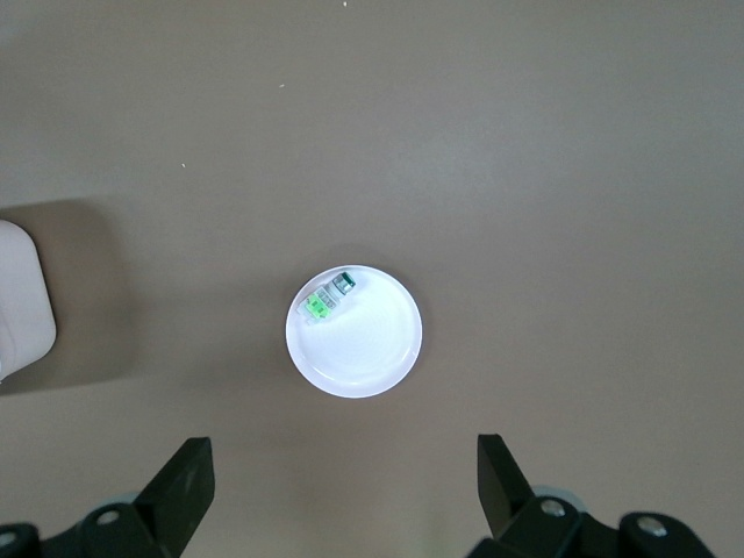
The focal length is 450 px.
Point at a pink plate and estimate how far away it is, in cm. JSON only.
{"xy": [372, 349], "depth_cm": 62.7}
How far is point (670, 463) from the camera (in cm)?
65.1
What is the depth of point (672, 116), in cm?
58.1
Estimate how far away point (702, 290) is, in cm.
61.3
